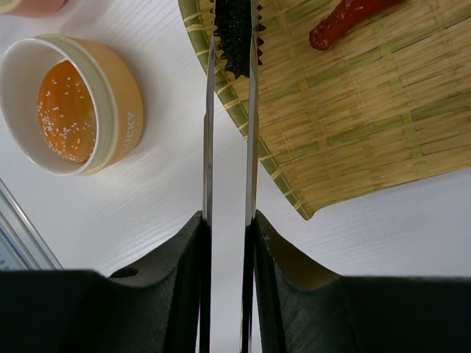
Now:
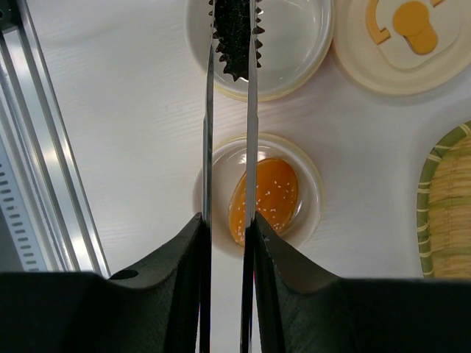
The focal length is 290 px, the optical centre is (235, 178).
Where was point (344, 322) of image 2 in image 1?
on the gripper
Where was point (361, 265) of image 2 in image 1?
[214, 152]
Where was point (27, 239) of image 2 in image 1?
out of view
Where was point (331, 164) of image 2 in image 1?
[139, 50]
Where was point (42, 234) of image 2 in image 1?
out of view
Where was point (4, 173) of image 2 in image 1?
out of view
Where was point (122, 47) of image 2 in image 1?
out of view
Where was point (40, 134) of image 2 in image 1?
out of view
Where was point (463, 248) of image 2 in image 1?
[287, 86]
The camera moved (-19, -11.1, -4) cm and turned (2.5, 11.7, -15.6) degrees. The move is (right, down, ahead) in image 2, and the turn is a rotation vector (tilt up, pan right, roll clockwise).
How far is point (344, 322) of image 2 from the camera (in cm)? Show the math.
Match in image 1: it moves with the camera, so can't triangulate
Depth ≈ 3.4 cm
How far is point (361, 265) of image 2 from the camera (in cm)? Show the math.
Match in image 1: (214, 152)
Lens distortion: small
With the camera's turn undone = (214, 152) rotated by (-2.5, -11.7, 15.6) degrees = (160, 151)
Disparity in x = 160 - 361 = -201 px
Pixels from centre = 160 - 235 = -75 px
Depth = (focal length * move right - pixels from centre * move ahead) / disparity = (290 * (-19) - (-75) * (-4)) / (-201) = (-5510 - 300) / (-201) = -5810 / (-201) = 28.9 cm
